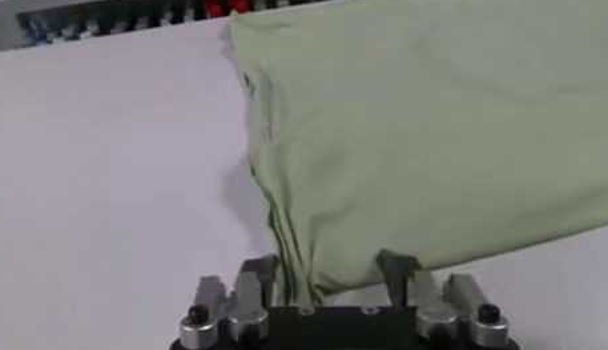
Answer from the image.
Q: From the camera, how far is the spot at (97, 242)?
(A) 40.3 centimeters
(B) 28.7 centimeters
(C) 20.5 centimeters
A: B
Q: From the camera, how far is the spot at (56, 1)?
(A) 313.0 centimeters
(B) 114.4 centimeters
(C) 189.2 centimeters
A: B
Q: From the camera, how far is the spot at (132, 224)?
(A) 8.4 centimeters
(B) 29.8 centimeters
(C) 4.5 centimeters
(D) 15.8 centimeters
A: B
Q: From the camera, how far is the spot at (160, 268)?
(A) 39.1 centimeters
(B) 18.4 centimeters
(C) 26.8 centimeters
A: C
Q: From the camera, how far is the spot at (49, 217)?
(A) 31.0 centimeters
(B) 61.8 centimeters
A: A
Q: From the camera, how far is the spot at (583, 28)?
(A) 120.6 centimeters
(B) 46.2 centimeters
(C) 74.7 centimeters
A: B
